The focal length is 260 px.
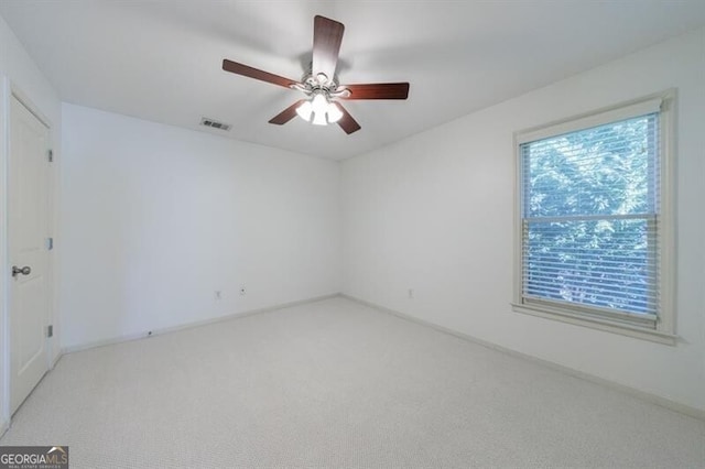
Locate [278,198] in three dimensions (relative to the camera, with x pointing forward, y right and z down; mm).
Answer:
(4172, -1191, -573)

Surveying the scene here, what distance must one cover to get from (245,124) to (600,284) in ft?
13.0

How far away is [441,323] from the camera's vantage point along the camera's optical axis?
10.7 ft

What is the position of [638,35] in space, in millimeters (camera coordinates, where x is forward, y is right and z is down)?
(1784, 1958, -1362)

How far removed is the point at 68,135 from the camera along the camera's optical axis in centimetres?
267

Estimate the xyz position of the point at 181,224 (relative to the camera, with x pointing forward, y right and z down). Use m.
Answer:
(3.32, -2.19, -0.13)

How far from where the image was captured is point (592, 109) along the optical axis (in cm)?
214

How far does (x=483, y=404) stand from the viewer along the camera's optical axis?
1871 millimetres

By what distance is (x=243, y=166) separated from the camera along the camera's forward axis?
12.5 ft

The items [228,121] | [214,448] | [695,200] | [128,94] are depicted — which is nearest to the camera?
[214,448]

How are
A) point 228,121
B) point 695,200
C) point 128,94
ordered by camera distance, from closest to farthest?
point 695,200
point 128,94
point 228,121

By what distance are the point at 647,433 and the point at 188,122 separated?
191 inches

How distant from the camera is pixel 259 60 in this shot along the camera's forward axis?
6.63 ft

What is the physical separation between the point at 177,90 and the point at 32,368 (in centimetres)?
255

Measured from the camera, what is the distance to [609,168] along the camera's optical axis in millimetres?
2094

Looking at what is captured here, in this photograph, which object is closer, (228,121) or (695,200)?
(695,200)

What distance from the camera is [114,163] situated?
2.89 m

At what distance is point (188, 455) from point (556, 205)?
10.7ft

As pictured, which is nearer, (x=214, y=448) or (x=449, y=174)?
(x=214, y=448)

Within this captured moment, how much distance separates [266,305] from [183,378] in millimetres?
1841

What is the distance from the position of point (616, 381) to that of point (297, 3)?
11.5ft

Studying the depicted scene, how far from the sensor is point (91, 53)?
1.94 meters
